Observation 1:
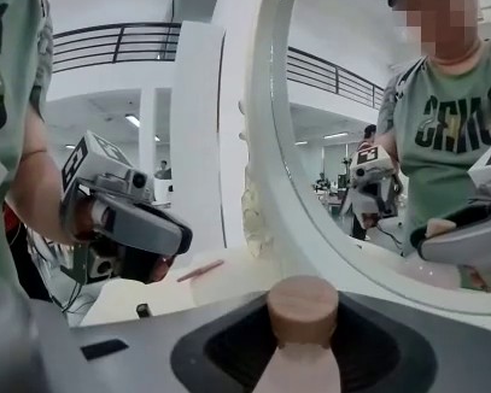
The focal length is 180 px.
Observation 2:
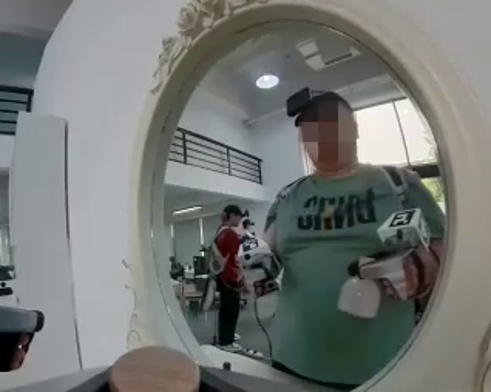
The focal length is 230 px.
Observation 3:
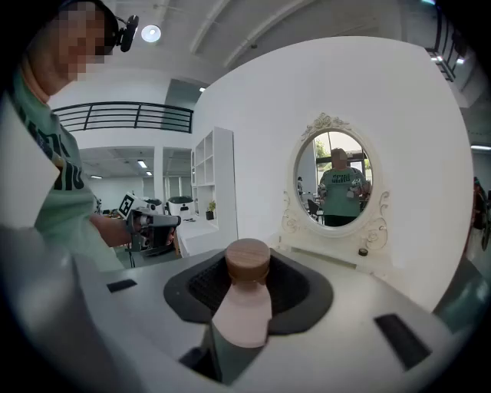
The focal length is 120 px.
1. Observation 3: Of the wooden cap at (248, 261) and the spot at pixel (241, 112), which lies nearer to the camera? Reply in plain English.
I'd say the wooden cap at (248, 261).
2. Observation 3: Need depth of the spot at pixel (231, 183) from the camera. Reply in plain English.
About 132.5 cm from the camera.
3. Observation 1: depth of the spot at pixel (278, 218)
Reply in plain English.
Close to 22.1 cm.
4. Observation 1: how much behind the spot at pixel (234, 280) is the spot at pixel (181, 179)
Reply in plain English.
Approximately 69.0 cm.
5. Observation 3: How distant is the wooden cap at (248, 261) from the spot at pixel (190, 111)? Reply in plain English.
Estimated: 438.3 cm.
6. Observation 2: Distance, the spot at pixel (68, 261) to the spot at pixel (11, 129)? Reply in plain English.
316.9 cm or so.
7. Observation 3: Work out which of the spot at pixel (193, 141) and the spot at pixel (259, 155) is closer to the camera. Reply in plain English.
The spot at pixel (259, 155), by the look of it.
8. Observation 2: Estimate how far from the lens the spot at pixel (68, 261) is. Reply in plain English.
Looks like 84.8 cm.
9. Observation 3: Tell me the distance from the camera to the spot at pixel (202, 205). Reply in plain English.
Approximately 170.8 cm.
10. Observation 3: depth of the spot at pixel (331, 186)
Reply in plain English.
It's about 58.9 cm away.
